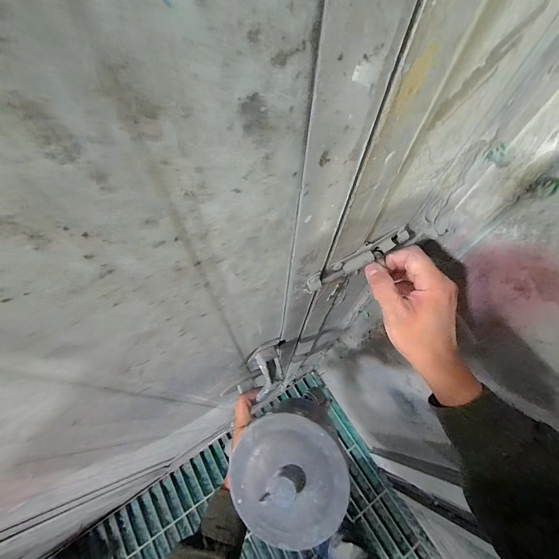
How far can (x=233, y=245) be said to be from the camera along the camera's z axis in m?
0.14

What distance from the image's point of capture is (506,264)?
0.28 metres

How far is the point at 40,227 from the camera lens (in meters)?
0.08

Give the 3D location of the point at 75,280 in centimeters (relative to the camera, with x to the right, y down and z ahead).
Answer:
(-7.7, 0.0, 10.1)

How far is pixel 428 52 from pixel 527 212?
219 millimetres

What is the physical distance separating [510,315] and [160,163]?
0.38 meters

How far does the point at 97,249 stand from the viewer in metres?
0.09

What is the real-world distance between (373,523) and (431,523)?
0.664ft

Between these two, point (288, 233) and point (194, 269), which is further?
point (288, 233)

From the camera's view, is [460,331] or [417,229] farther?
[460,331]

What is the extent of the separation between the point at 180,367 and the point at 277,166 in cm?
21.1

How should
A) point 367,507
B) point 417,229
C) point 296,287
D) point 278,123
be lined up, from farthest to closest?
point 367,507, point 417,229, point 296,287, point 278,123

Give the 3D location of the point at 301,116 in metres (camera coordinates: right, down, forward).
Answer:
(0.008, -0.059, 0.097)

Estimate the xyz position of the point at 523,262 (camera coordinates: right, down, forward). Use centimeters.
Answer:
(24.3, -1.7, 26.5)

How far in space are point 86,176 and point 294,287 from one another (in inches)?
7.25

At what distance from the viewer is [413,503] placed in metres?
0.99

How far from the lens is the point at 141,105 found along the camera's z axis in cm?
6.8

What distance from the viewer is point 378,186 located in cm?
17.4

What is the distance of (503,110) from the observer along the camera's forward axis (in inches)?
7.29

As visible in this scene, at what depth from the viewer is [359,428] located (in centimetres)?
110.8

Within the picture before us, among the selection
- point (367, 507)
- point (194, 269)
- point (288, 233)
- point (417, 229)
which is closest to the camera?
point (194, 269)

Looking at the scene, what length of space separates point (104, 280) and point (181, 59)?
3.31 inches

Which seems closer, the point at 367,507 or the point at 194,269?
the point at 194,269
